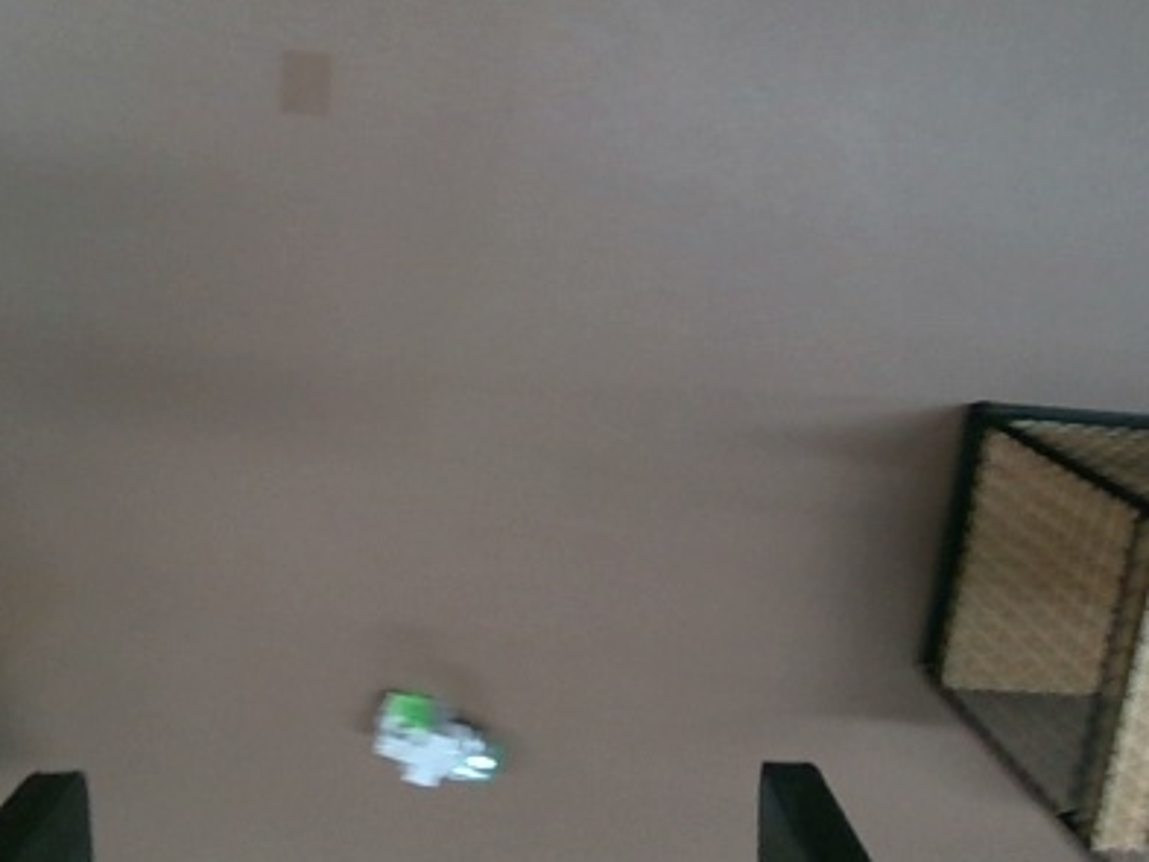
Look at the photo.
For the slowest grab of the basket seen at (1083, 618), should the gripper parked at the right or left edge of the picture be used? Left
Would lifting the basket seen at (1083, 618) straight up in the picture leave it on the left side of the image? No
